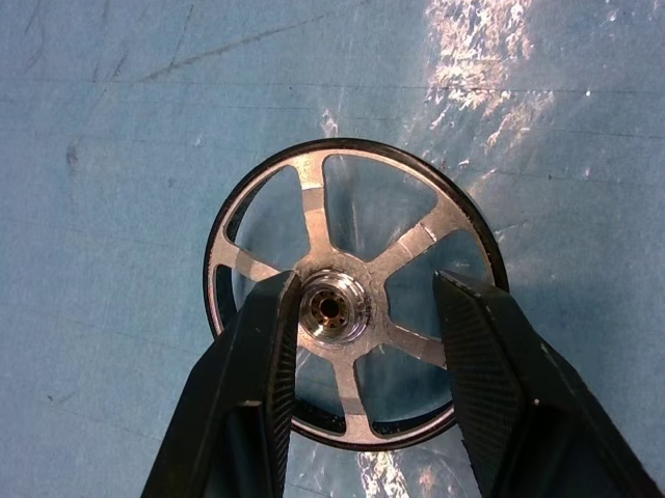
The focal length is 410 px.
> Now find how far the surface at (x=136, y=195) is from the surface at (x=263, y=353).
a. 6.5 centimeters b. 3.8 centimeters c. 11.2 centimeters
c. 11.2 centimeters
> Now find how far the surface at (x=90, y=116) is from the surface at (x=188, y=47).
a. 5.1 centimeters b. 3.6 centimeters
a. 5.1 centimeters
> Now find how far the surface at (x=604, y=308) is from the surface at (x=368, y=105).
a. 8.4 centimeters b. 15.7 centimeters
a. 8.4 centimeters
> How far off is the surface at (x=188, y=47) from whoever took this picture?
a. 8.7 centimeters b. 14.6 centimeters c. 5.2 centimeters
b. 14.6 centimeters
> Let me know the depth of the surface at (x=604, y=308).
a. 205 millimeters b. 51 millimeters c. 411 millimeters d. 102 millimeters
d. 102 millimeters
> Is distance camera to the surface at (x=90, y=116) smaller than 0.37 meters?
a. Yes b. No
a. Yes
